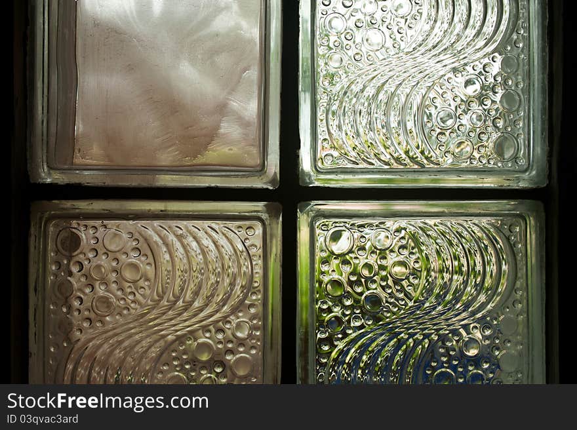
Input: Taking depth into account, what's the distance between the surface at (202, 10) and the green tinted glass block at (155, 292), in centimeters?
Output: approx. 21.7 centimeters
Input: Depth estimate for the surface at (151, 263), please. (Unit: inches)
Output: approx. 13.9 inches
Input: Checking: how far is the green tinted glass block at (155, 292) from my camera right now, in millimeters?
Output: approx. 353 millimeters
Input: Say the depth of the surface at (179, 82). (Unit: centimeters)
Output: approx. 35.3 centimeters
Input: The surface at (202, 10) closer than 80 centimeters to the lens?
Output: yes
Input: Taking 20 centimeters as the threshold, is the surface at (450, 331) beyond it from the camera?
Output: yes
